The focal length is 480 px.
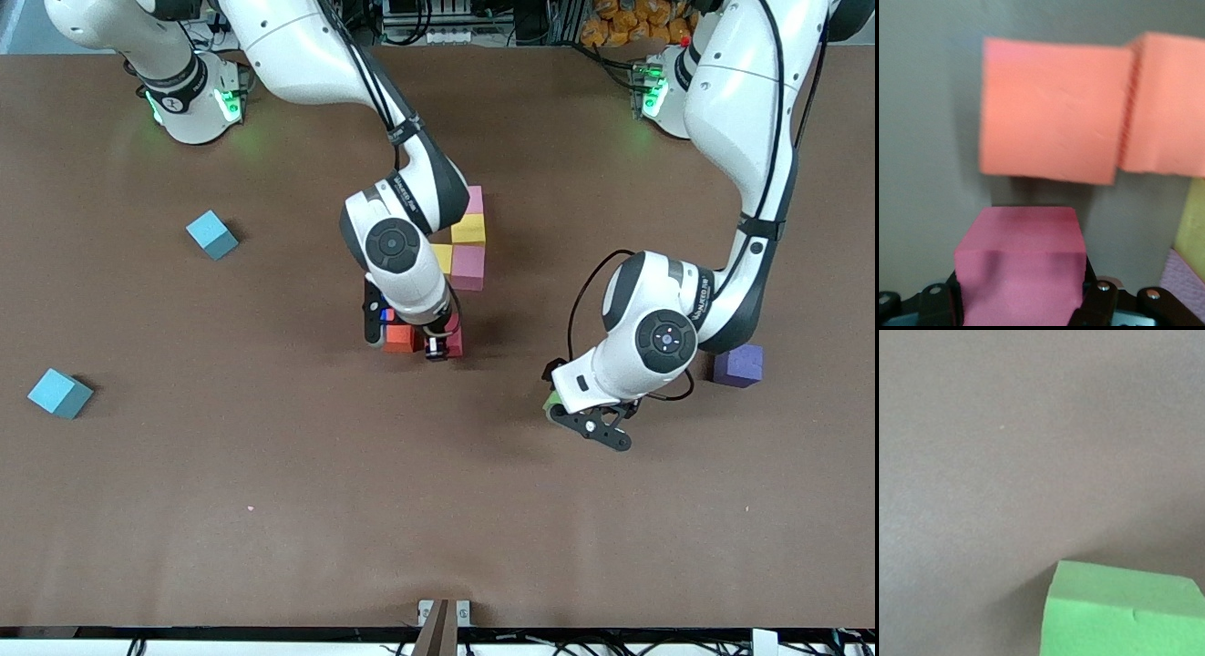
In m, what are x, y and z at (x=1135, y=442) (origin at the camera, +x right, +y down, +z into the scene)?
(0.040, -0.022, 0.204)

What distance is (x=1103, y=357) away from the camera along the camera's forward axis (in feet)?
0.67

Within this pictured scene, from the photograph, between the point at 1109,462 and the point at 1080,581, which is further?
the point at 1109,462

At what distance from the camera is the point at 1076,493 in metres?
0.21

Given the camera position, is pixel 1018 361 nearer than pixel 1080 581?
No

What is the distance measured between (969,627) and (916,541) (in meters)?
0.04

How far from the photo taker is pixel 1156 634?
0.14 metres

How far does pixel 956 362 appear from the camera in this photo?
0.21 metres

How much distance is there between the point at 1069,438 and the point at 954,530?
6.3 cm

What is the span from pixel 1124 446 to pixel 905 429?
92mm

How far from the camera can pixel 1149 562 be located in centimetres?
20.6

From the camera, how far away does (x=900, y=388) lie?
8.33 inches

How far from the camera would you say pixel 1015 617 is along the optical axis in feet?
0.70

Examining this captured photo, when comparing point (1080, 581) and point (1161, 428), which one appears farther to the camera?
point (1161, 428)

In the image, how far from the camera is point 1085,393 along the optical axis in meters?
0.20

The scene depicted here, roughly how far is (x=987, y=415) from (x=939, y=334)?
37mm

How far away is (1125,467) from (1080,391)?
1.46 inches

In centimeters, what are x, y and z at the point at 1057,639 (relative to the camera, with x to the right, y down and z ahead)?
(0.5, 4.4, 14.1)

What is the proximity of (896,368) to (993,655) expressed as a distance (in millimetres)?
129

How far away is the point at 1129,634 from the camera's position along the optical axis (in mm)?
139

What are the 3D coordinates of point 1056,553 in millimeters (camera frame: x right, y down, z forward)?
(6, 27, 210)
